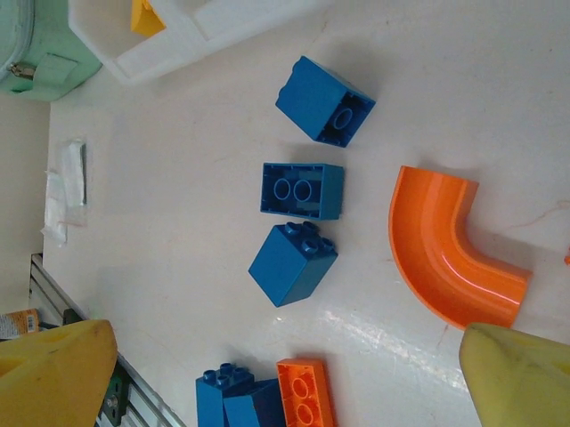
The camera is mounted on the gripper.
how far from the orange arch are the gripper tips right now
About 10.4 cm
Please report the distance between the fingertips and the red-orange lego located at [304, 384].
About 15.2 cm
Where does the blue lego located at [323, 104] sit, left or right, with respect to the gripper?
Right
How much more forward travel do the fingers need to be level with the blue lego located at [323, 104]?
About 12.0 cm
